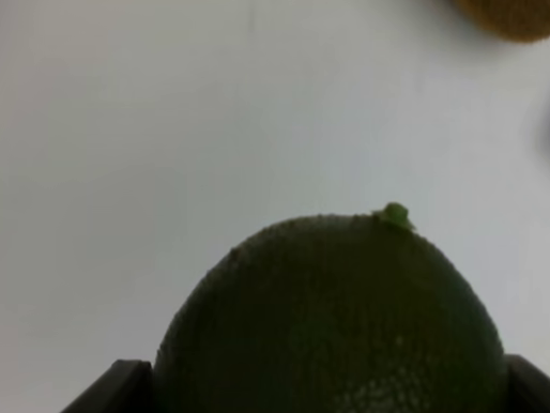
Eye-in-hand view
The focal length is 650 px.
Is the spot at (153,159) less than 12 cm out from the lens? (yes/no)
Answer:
no
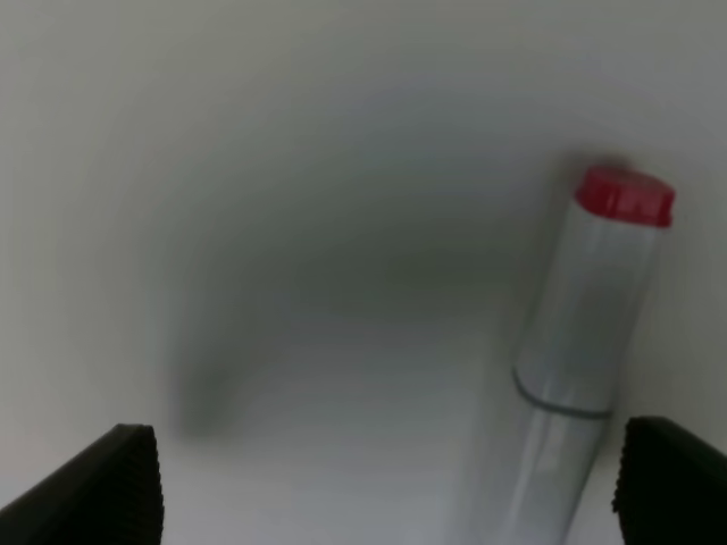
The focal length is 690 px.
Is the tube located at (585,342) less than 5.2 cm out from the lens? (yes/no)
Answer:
no
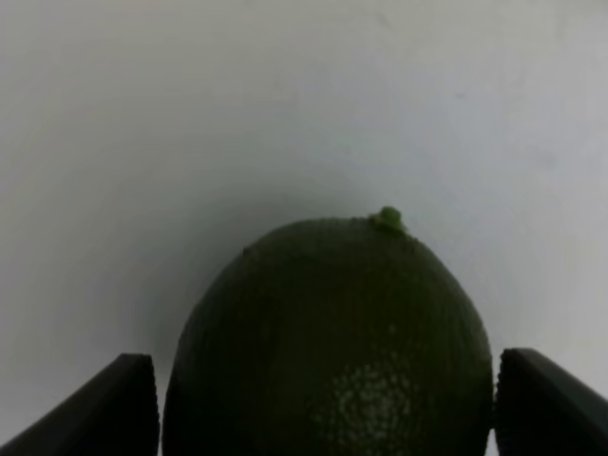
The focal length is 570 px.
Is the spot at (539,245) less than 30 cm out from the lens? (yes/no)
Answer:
yes
